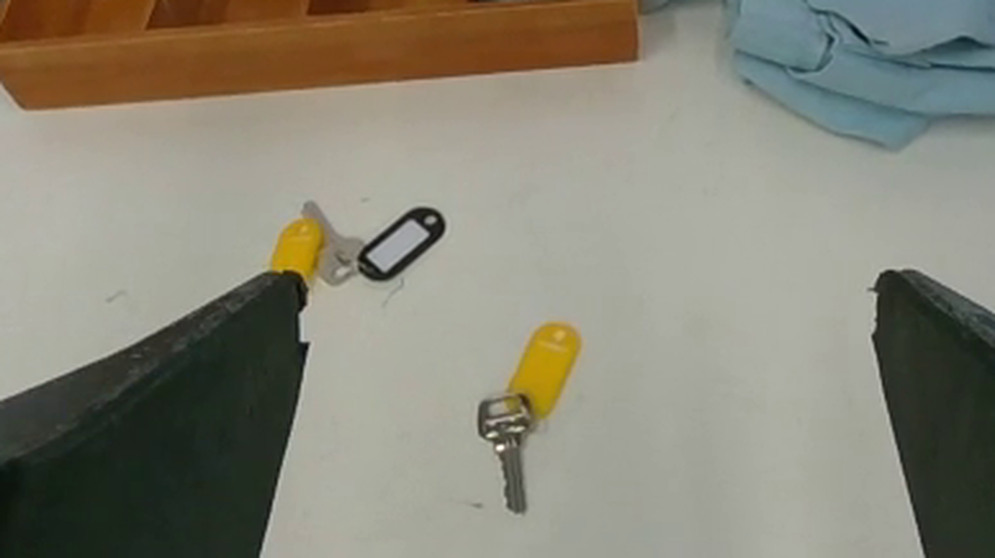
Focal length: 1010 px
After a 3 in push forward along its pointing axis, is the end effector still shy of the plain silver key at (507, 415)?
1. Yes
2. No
1.
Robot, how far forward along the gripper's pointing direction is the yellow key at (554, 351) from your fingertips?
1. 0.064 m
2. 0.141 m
2.
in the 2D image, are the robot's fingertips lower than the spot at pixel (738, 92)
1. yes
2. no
1.
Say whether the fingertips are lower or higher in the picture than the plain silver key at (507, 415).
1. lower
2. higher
2.
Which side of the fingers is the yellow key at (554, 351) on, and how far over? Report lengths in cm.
left 1.9 cm
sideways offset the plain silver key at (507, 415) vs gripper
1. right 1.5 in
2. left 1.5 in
2.
